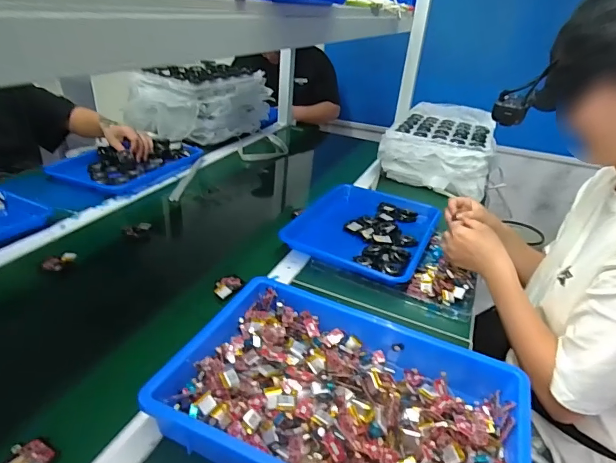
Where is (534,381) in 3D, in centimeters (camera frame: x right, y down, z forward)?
(32.4, 21.5, 59.5)

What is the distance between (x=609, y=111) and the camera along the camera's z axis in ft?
1.808

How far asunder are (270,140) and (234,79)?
0.218m

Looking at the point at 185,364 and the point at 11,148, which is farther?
the point at 11,148

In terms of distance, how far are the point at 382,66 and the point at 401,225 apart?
1177 mm

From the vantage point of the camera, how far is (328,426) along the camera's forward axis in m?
0.394

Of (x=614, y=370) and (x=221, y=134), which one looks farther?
(x=221, y=134)

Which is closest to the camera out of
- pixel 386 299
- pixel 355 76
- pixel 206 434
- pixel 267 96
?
pixel 206 434

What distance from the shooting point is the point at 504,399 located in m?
0.487

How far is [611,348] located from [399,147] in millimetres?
695

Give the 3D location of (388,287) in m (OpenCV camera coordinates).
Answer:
(0.135, 0.094, 0.696)

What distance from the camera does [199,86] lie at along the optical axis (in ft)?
3.826

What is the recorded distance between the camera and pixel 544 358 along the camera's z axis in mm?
589

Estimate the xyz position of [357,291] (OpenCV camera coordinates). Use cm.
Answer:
(8.2, 10.1, 69.7)

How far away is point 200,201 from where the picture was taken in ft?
4.189

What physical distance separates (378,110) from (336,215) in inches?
48.02

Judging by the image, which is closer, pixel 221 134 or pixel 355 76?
pixel 221 134

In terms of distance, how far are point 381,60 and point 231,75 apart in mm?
823

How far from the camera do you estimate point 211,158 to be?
1142 mm

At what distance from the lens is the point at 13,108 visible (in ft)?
3.698

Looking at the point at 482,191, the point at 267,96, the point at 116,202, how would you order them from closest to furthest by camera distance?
the point at 116,202, the point at 482,191, the point at 267,96

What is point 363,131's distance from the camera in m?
2.160

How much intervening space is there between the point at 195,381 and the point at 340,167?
141.6 cm
